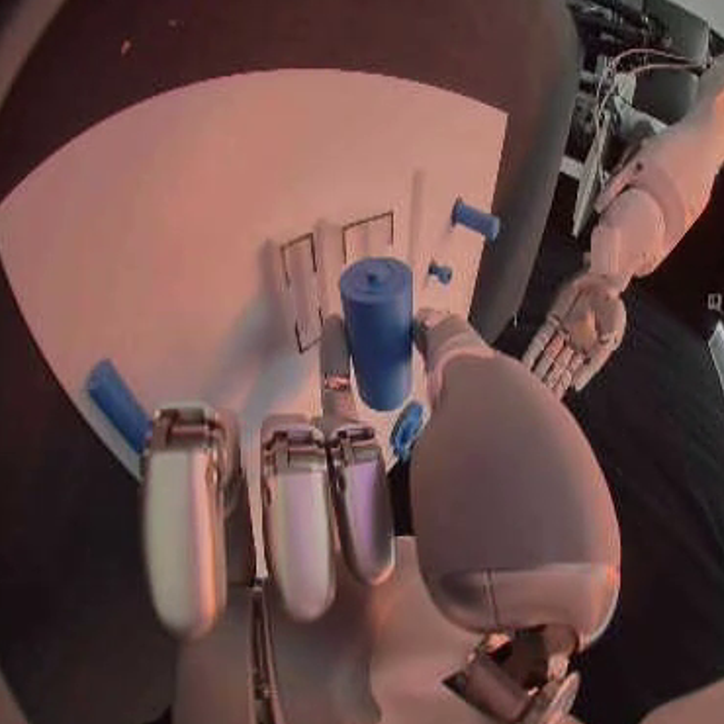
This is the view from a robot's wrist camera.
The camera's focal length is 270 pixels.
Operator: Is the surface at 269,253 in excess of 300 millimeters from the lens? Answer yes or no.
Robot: no
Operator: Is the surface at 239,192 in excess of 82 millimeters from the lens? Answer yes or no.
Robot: yes
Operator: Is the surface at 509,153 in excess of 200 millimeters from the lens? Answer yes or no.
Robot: yes
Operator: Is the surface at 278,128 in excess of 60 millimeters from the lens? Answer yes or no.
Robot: yes
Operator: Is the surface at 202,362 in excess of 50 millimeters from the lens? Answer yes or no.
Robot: yes
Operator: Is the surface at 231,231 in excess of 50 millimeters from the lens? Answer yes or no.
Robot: yes
